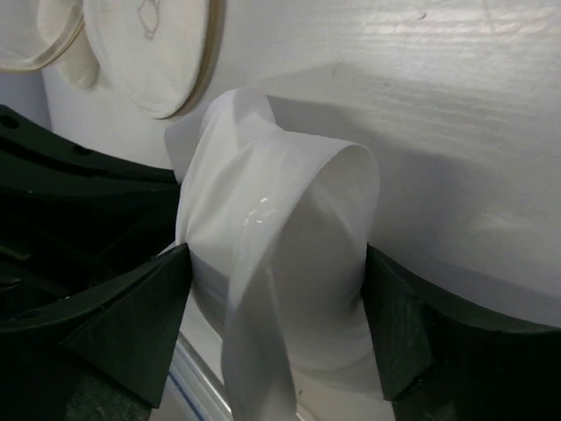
The camera is separated from the surface at (481, 156) by 11 cm.
The camera is separated from the bra at (289, 219) by 11 cm.
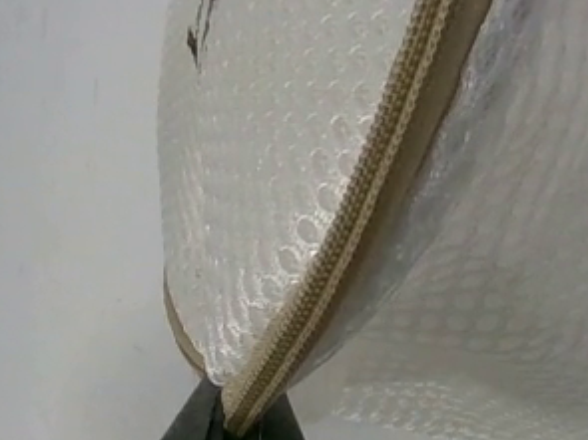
The camera is separated from the surface at (114, 365) by 42 cm.
The camera is separated from the surface at (305, 429) by 32 cm.
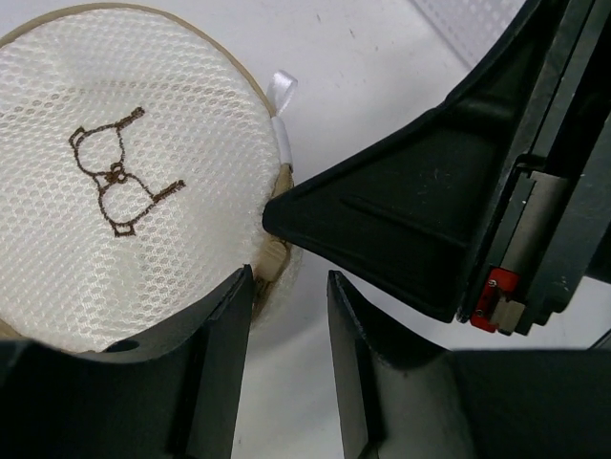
The camera is separated from the surface at (202, 441) by 8 cm.
The camera is separated from the surface at (145, 114) by 17 cm.
